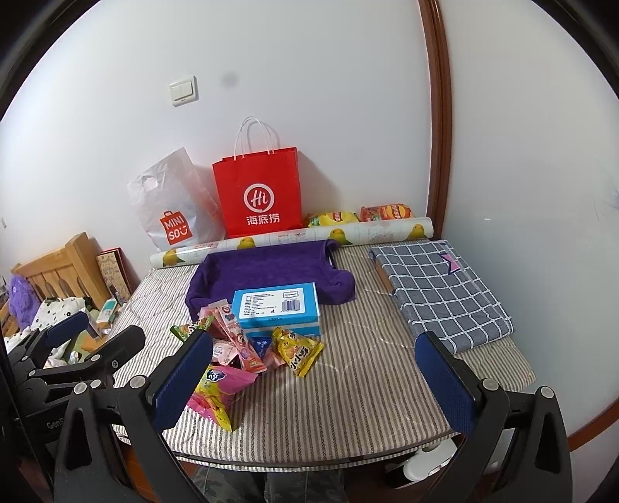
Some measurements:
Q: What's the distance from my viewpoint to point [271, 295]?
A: Depth: 42.8 cm.
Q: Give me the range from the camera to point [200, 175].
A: The depth is 67.1 cm.
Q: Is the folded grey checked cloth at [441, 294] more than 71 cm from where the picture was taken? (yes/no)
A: No.
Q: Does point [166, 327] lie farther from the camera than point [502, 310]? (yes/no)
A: Yes.
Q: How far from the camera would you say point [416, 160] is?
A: I'd estimate 70.8 cm.
